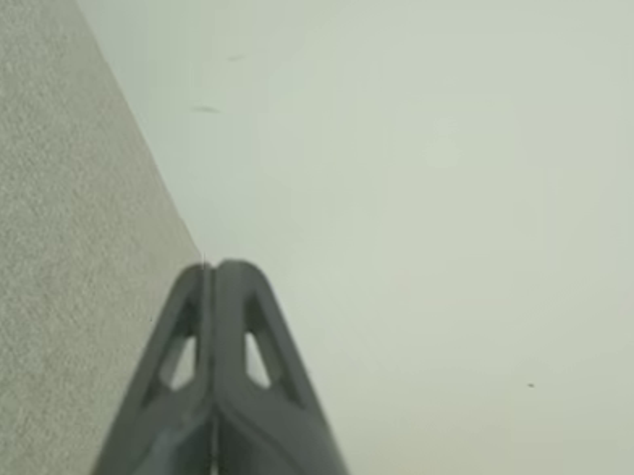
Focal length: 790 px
Question: For this image, determine the depth of the spot at (285, 244). Answer in millimetres. Use a full sentence.
Answer: From the lens, the spot at (285, 244) is about 687 millimeters away.

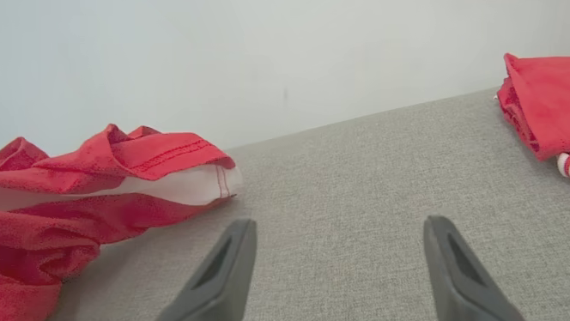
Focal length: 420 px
Question: For this image, determine the depth of the spot at (451, 205). Answer in millimetres. Use a full sentence.
Answer: From the lens, the spot at (451, 205) is about 250 millimeters away.

